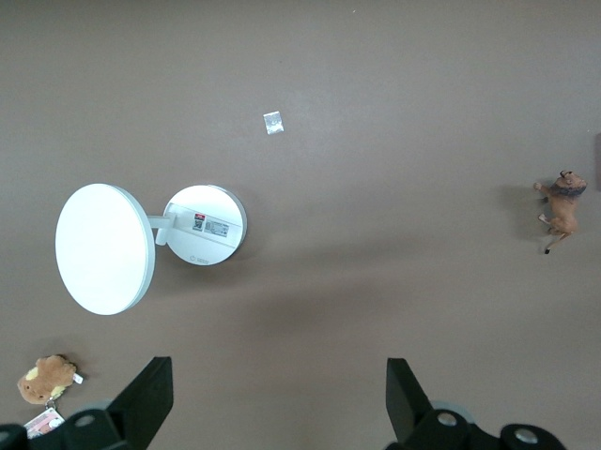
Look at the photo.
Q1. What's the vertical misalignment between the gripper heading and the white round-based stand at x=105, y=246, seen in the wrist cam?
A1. Up by 34 mm

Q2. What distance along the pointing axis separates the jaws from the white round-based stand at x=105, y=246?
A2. 157 mm

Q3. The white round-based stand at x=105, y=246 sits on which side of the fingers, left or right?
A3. Left

